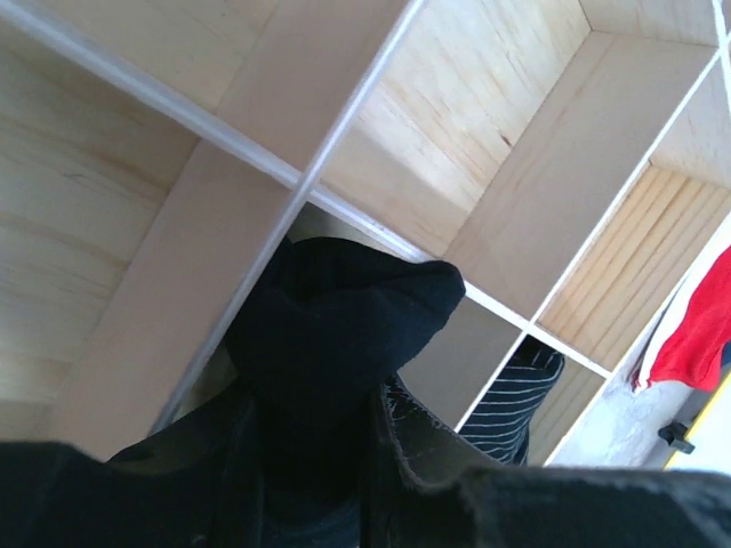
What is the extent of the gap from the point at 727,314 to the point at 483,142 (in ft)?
1.291

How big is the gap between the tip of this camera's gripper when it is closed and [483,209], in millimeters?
89

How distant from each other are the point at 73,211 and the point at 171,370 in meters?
0.046

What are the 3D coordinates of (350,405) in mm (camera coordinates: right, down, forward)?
(-4, 32, 118)

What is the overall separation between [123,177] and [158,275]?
0.025 meters

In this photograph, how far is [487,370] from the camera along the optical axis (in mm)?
172

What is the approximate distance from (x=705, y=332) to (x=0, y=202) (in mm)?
527

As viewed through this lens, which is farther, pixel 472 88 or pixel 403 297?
pixel 472 88

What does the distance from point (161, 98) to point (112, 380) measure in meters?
0.072

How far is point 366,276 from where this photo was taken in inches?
5.00

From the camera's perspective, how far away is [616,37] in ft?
0.589

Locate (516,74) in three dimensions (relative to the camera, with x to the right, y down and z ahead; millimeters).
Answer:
(53, -71, 175)

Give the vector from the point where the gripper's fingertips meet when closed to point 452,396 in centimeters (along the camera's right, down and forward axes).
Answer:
(4.2, 1.8, 2.8)

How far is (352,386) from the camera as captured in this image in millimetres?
116

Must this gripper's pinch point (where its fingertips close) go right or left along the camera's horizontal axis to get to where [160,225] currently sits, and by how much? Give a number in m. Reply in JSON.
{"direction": "left", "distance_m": 0.040}

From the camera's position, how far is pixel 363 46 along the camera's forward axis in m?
0.091

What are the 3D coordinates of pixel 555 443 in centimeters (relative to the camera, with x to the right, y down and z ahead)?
(9.7, 8.7, 25.2)

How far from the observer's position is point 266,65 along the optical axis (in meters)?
0.111

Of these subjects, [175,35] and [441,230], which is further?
[441,230]

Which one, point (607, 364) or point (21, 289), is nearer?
point (21, 289)

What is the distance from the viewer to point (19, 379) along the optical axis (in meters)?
0.121

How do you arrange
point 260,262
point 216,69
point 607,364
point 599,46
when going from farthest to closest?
point 607,364
point 599,46
point 216,69
point 260,262

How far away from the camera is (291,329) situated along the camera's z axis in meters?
0.112

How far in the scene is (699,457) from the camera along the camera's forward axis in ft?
2.001

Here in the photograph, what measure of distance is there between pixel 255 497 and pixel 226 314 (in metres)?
0.034

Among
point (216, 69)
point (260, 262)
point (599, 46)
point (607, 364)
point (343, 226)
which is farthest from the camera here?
point (607, 364)

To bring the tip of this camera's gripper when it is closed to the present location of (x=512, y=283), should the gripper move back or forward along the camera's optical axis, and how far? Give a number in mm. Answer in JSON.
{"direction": "forward", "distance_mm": 28}
